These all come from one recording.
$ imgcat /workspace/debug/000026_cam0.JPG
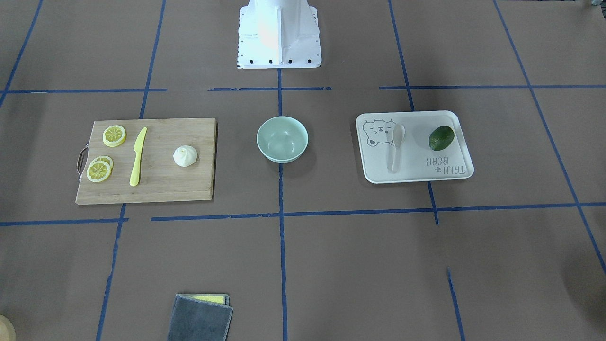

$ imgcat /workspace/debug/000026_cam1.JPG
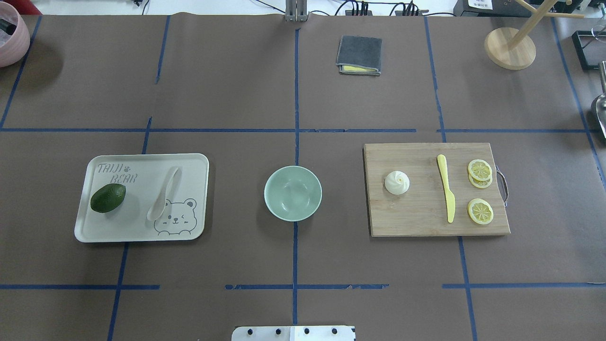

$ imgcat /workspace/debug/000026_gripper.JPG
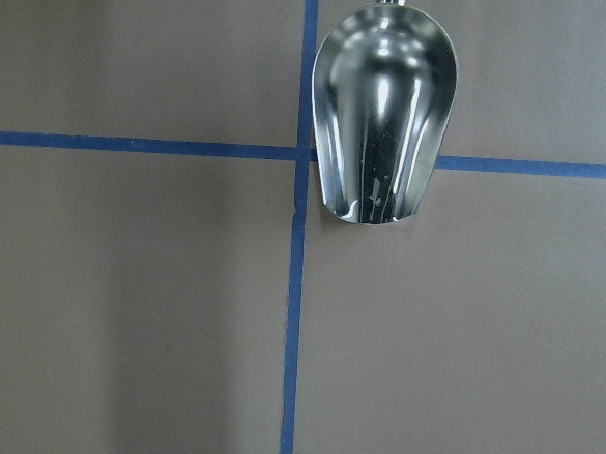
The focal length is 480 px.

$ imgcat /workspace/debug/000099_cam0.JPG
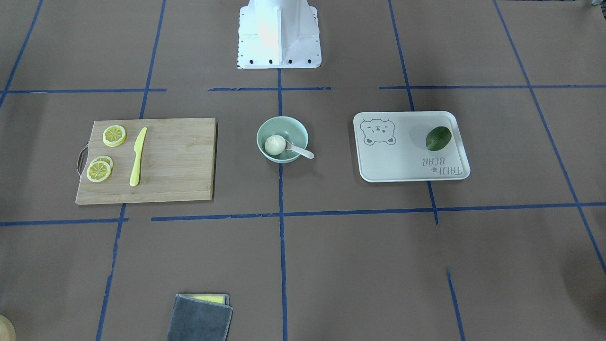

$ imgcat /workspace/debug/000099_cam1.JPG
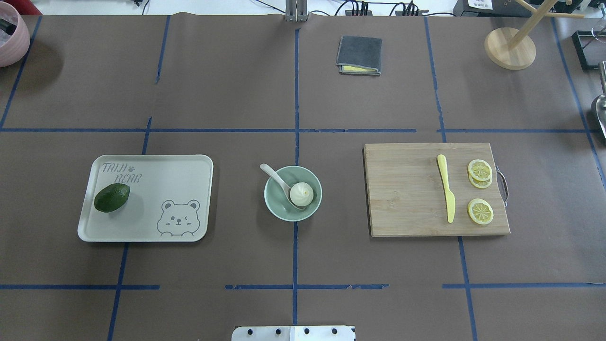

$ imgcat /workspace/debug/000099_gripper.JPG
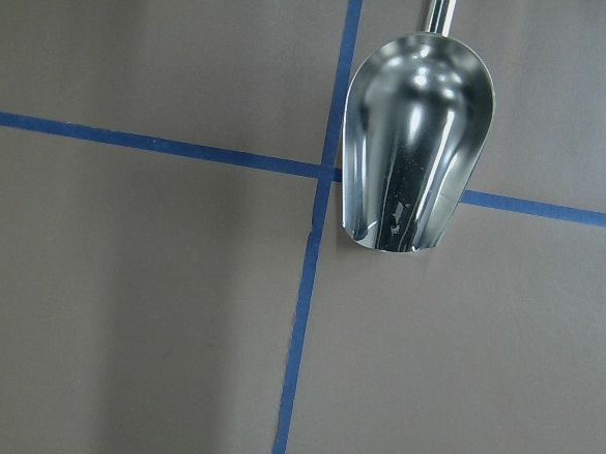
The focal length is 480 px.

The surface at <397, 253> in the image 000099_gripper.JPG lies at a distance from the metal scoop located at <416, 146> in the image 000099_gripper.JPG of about 8.1 cm.
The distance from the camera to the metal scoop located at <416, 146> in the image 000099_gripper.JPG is 31.7 cm.
